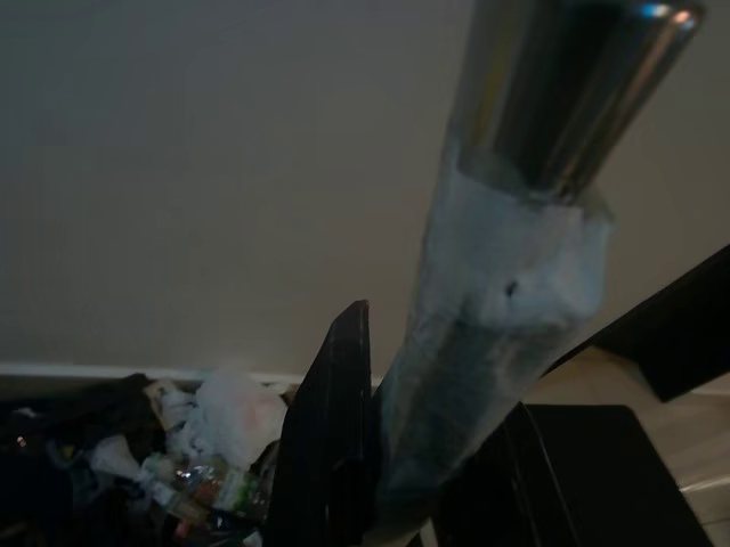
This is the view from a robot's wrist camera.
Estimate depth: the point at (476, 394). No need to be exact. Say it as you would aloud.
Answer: Six centimetres
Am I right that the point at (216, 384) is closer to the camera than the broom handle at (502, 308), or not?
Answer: No
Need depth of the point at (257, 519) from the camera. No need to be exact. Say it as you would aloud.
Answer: Seventy-five centimetres
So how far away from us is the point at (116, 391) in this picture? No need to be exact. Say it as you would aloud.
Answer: Seventy-three centimetres
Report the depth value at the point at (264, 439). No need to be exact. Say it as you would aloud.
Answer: Seventy-seven centimetres
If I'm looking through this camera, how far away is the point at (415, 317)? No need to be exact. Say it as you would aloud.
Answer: Six centimetres
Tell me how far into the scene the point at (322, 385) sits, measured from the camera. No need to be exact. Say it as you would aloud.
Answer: Seven centimetres
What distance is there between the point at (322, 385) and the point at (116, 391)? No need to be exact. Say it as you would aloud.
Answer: Seventy-eight centimetres
